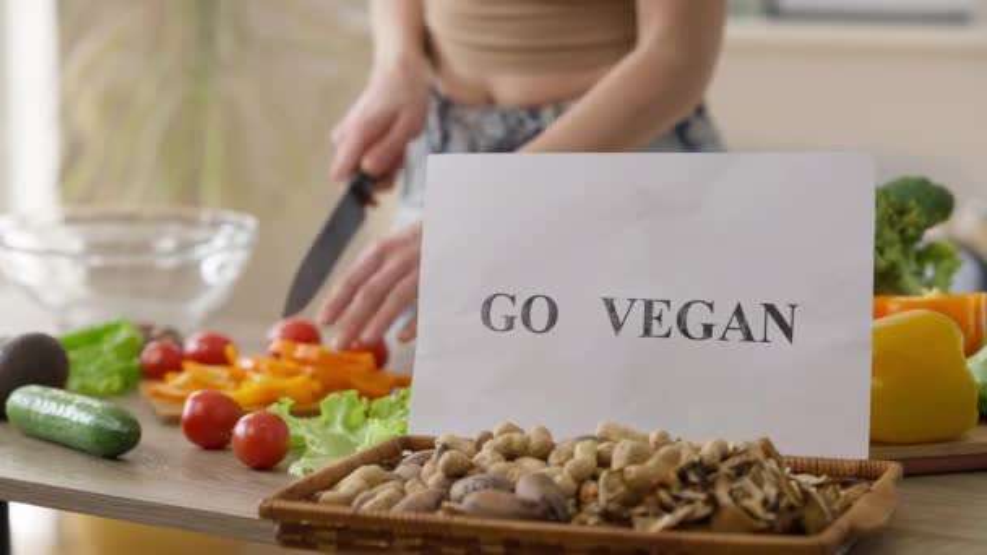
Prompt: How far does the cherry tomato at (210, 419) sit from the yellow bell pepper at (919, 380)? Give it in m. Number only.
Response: 0.481

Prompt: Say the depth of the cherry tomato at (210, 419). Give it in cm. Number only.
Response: 152.0

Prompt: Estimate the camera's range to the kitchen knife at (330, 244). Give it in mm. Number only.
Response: 1835

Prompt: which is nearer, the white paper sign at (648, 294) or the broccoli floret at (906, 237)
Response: white paper sign

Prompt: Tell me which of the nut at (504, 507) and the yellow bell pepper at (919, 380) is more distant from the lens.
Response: yellow bell pepper

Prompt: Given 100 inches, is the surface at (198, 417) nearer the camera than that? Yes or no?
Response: Yes.

